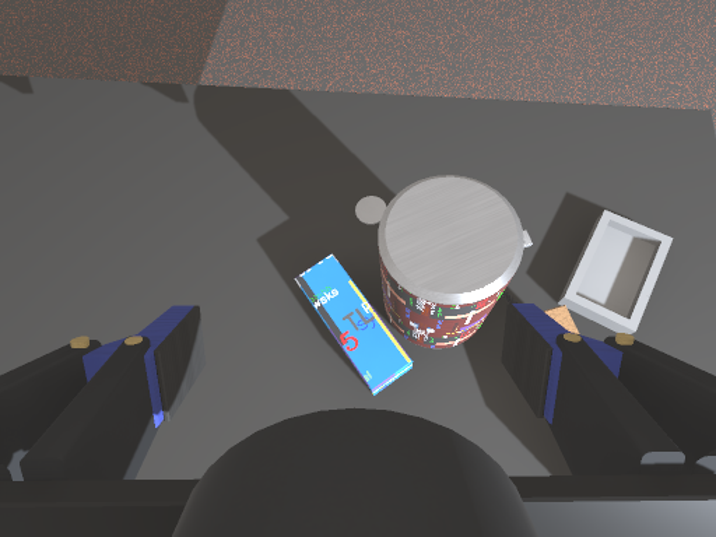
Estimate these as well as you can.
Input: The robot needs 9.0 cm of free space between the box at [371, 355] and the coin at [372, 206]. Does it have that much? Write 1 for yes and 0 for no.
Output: 0
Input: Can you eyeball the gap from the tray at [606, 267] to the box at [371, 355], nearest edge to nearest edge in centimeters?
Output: 11.4 cm
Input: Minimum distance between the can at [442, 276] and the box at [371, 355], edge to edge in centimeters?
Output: 0.6 cm
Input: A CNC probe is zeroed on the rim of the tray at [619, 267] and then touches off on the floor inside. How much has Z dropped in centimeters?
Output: 0.8 cm
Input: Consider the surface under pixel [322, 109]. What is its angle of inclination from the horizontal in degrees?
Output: 0°
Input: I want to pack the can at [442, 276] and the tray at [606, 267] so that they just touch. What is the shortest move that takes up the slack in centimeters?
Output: 5.0 cm
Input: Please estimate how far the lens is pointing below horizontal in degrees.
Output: 67°
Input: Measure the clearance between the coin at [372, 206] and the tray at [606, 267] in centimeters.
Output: 14.3 cm
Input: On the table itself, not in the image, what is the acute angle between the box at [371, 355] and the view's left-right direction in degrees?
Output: 55°
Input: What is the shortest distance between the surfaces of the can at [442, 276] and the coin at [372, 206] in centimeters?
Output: 4.0 cm
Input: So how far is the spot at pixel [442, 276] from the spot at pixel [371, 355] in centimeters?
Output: 9.6 cm
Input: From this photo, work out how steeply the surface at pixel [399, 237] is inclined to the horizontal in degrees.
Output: 0°
